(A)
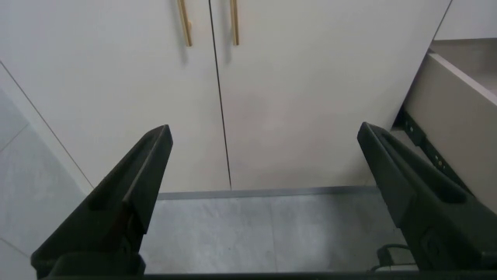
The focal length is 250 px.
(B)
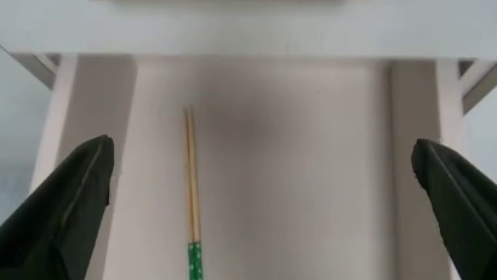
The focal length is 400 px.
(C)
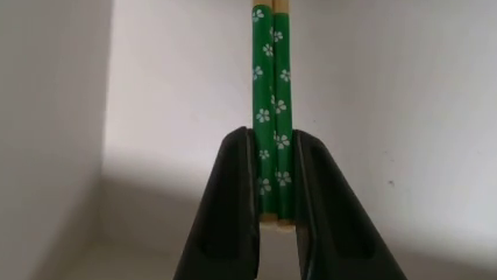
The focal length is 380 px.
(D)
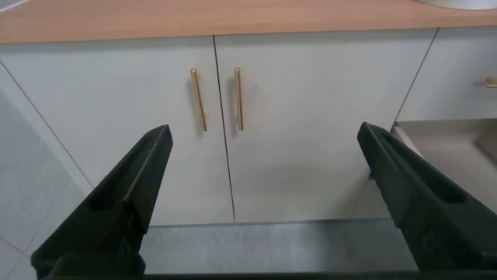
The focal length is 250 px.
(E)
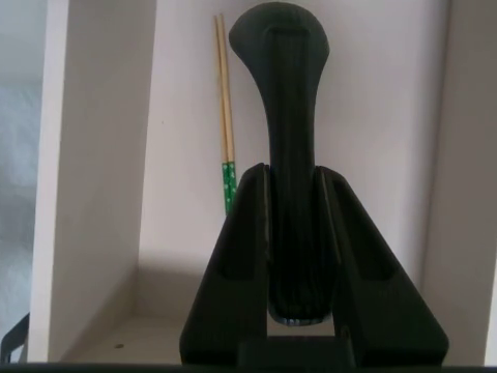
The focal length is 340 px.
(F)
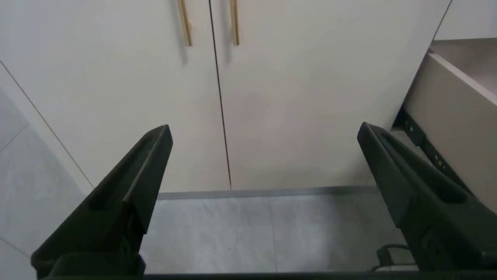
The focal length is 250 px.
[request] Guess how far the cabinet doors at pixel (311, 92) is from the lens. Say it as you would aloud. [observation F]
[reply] four hundred seventy-five millimetres
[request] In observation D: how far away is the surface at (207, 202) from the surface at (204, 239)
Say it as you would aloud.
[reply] two hundred thirty-seven millimetres
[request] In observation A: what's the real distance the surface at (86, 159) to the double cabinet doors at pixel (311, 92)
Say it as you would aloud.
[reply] five hundred thirty-nine millimetres
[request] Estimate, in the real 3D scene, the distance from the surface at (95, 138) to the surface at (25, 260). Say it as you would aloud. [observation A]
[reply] two hundred seventy-nine millimetres
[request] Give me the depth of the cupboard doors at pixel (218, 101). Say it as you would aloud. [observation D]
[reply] four hundred seventy-seven millimetres
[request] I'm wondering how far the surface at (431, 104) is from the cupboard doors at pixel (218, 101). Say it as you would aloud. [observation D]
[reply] four hundred thirty millimetres
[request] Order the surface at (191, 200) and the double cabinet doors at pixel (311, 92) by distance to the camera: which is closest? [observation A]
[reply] the double cabinet doors at pixel (311, 92)
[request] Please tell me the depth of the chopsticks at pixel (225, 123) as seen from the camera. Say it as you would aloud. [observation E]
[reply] three hundred seventy-one millimetres
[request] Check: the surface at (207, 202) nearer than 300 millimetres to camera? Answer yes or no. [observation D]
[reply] no
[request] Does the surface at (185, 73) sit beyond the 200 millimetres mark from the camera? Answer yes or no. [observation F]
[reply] yes
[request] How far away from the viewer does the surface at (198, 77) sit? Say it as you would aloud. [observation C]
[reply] two hundred forty-three millimetres
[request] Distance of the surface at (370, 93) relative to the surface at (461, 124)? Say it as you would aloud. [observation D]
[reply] four hundred millimetres
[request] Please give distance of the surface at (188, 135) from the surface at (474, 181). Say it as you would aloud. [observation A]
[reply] five hundred ten millimetres
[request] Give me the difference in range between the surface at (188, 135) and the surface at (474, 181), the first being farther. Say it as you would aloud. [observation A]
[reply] one hundred sixty-one millimetres
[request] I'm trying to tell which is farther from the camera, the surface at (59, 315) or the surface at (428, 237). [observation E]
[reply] the surface at (428, 237)
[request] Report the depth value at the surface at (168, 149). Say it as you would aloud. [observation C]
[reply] two hundred seventy millimetres
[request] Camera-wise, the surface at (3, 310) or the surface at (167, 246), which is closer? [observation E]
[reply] the surface at (167, 246)
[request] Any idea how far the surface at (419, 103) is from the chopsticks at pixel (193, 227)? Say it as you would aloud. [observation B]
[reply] two hundred sixty-three millimetres
